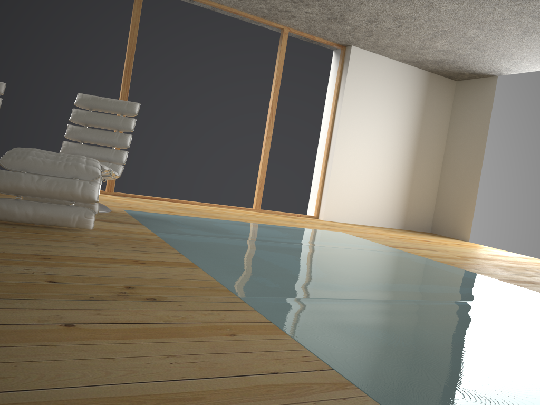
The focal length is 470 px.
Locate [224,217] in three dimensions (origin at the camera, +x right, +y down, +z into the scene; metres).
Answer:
(-0.47, 0.30, 4.85)

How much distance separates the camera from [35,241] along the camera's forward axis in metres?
2.33

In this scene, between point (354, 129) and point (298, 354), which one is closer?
point (298, 354)

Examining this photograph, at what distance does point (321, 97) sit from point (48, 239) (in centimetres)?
471

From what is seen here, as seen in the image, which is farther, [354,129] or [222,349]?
[354,129]

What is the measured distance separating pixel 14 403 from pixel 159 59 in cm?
495

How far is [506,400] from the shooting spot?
1.29m

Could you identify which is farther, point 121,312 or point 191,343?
point 121,312

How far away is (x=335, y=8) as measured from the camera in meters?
5.19

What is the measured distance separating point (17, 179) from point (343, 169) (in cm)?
467

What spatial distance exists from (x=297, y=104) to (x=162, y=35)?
1.96 metres

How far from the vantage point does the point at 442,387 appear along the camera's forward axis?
131cm

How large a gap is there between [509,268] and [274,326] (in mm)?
3564

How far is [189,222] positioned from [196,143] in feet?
6.36

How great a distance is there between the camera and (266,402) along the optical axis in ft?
3.50

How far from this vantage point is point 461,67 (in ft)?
21.9

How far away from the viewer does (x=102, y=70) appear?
513 centimetres

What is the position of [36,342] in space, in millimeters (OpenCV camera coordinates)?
(-593, 391, 1186)

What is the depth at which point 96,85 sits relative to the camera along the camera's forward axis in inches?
201

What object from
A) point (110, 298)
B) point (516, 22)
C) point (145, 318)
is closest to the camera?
point (145, 318)

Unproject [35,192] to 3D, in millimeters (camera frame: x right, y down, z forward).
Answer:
(-1334, 21, 2655)

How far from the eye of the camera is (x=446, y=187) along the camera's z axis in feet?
24.1

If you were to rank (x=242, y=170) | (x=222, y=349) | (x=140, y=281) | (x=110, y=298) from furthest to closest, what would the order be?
1. (x=242, y=170)
2. (x=140, y=281)
3. (x=110, y=298)
4. (x=222, y=349)
